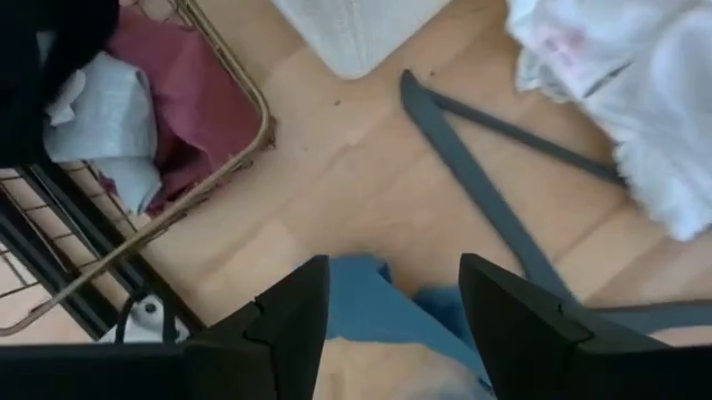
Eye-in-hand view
<question>Find the distance between the surface at column 610, row 110 and the camera.
A. 134 centimeters
B. 78 centimeters
C. 26 centimeters
D. 45 centimeters</question>
<answer>C</answer>
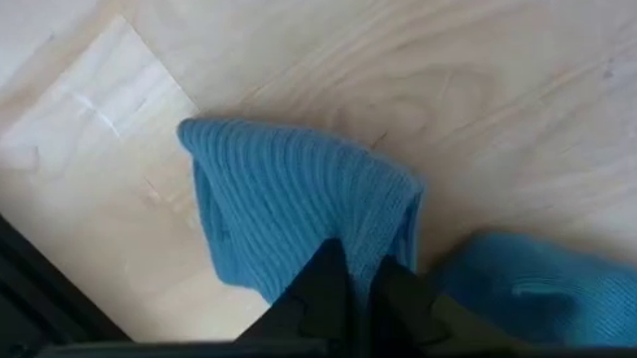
<question>Find the distance between the surface at column 18, row 112 and the camera.
A. 6 centimeters
B. 10 centimeters
C. 18 centimeters
D. 33 centimeters</question>
<answer>C</answer>
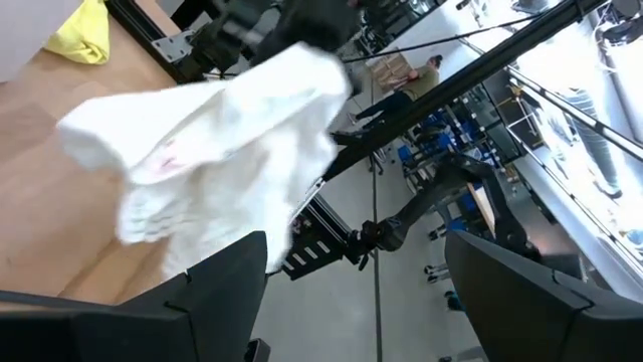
<question>Find the distance between the surface at column 442, row 228 and the camera.
A. 585 centimeters
B. 1161 centimeters</question>
<answer>A</answer>
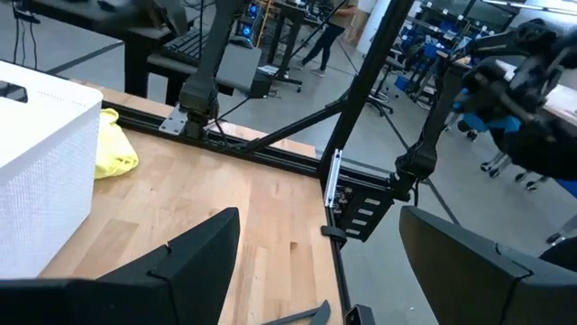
<question>Find the distance between the surface at column 371, row 50 and the camera.
A. 34 centimeters
B. 64 centimeters
C. 122 centimeters
D. 18 centimeters</question>
<answer>B</answer>
